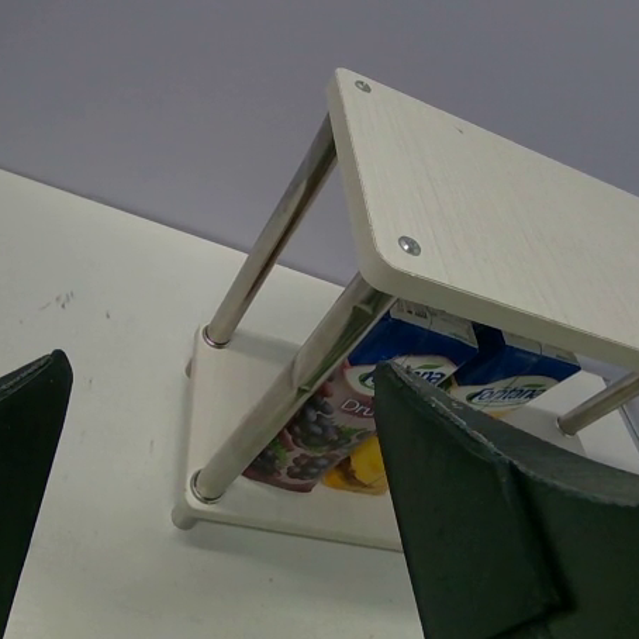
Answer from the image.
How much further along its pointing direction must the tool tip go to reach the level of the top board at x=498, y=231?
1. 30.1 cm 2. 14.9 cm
2.
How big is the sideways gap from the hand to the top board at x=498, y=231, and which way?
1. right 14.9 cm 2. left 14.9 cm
1.
